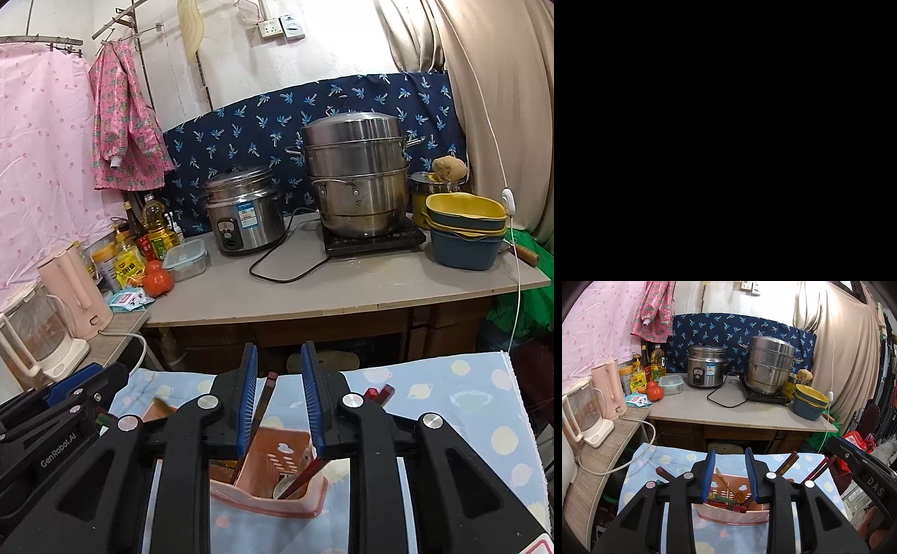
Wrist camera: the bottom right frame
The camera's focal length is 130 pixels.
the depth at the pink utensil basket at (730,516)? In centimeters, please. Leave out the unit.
18.9

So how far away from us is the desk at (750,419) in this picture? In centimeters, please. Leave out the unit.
57.0

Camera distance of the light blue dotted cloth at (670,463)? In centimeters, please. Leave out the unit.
35.8

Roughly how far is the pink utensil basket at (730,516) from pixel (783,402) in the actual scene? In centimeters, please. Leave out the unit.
68.5

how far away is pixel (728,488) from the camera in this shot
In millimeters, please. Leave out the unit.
224

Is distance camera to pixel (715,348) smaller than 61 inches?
yes

